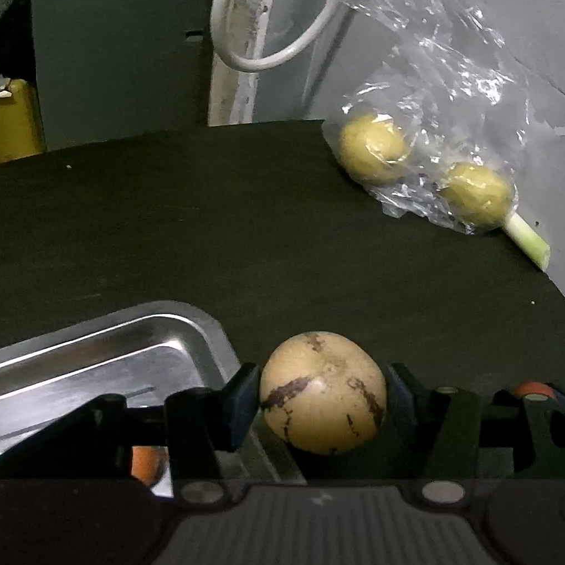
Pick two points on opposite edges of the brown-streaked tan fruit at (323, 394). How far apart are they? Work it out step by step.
Real size: about 4.7 cm
Edge pixels: (323, 332), (323, 455)
Size in pixels = 455 - 332 = 123 px
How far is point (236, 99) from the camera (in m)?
0.639
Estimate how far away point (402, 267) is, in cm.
30.6
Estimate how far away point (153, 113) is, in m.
0.957
